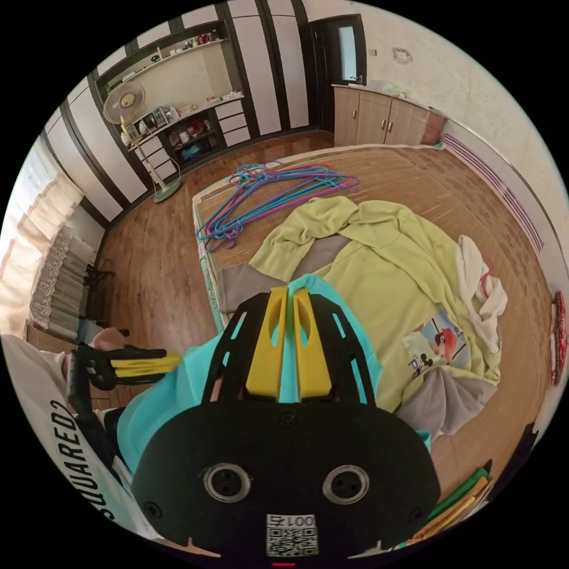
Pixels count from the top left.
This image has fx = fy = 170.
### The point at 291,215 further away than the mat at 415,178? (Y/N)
N

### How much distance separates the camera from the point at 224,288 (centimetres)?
About 36.3 centimetres

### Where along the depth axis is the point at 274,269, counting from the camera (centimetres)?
About 35.9 centimetres

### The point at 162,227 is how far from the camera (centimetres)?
About 148.4 centimetres

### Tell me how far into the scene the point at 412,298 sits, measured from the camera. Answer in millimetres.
About 296 millimetres

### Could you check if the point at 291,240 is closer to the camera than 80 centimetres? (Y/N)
Y

